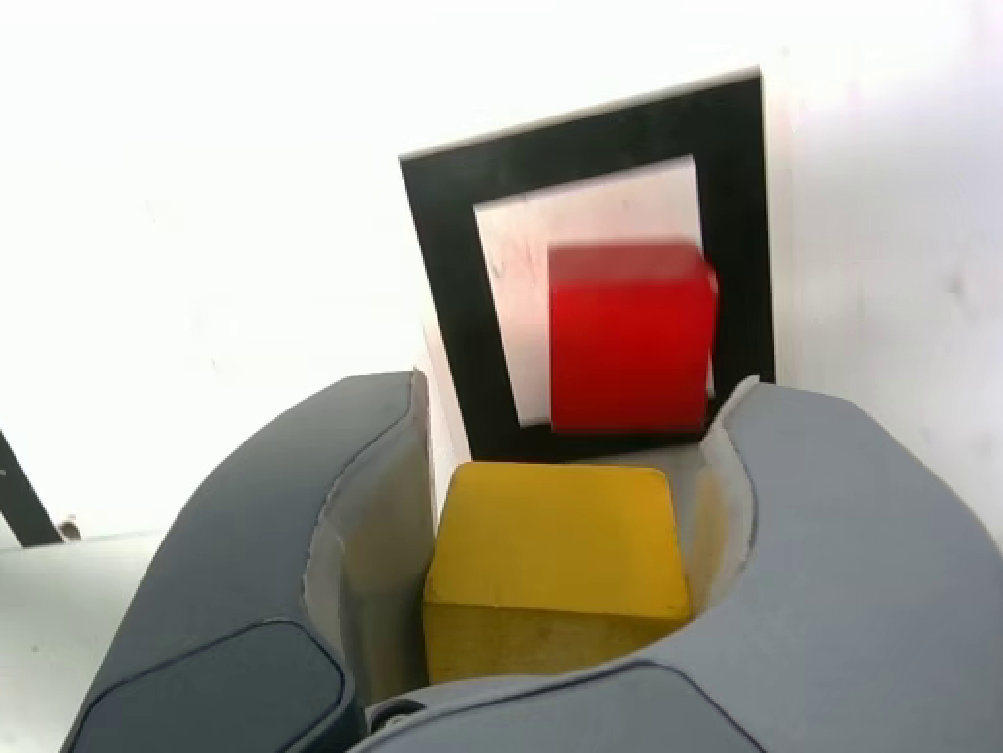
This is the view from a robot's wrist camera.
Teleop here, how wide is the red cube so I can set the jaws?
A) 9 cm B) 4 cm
B)
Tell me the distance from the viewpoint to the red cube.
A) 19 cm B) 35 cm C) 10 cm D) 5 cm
A)
